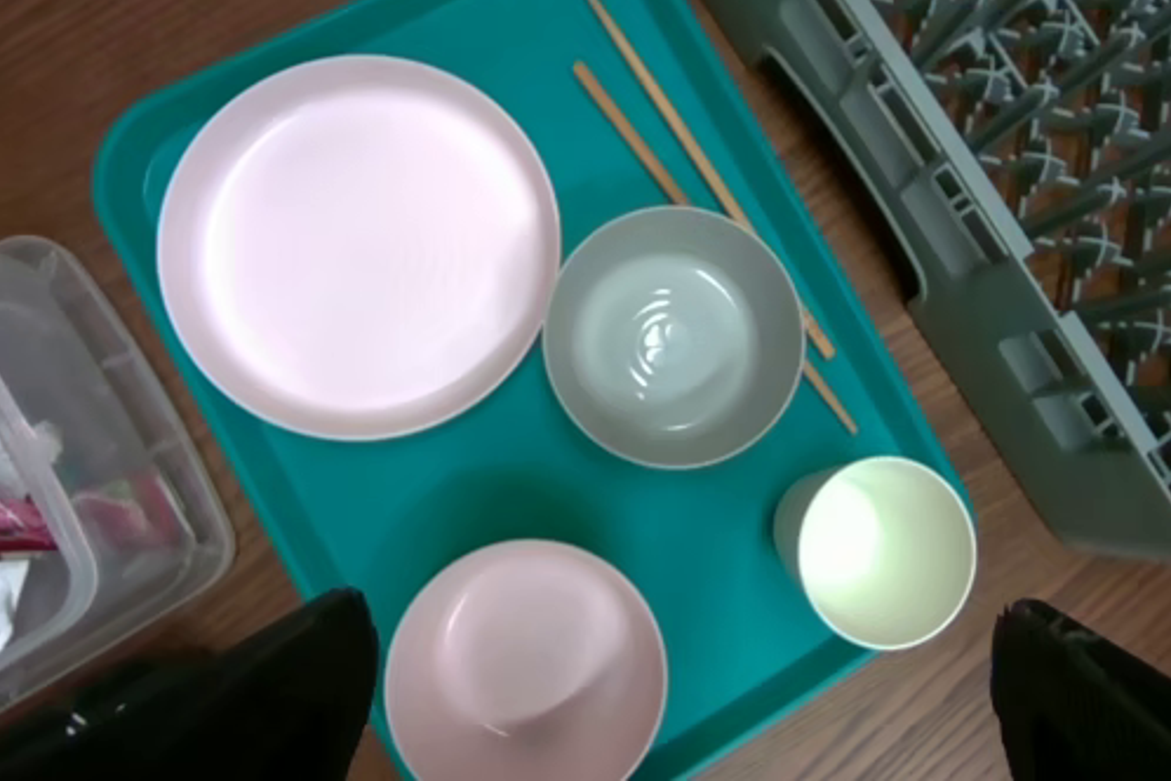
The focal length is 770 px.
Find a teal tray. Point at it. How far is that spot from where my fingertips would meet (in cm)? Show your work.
Where the fingertips would meet: at (681, 629), depth: about 9.5 cm
Teal tray: at (375, 509), depth: about 37.1 cm
Ahead = object depth - fingertip depth = 37.1 - 9.5 = 27.6 cm
Right of the fingertips: about -15.2 cm
Down from the fingertips: about 3.9 cm
Total distance = sqrt(ahead^2 + right^2 + down^2) = sqrt(27.6^2 + (-15.2)^2 + 3.9^2) = 31.7 cm
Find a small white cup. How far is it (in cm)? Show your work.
Position in the image: (878, 546)
Edge pixels: (809, 596), (957, 497)
Apparent span = sqrt((957 - 809)^2 + (596 - 497)^2) = 178 px
True span: about 7.9 cm
Depth = focal length * true span / apparent span = 770 * 7.9 / 178 = 34.2 cm
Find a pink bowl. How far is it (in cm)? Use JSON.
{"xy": [527, 652], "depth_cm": 36.4}
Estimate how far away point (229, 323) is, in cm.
36.5
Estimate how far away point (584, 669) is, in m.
0.36
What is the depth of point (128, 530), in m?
0.35
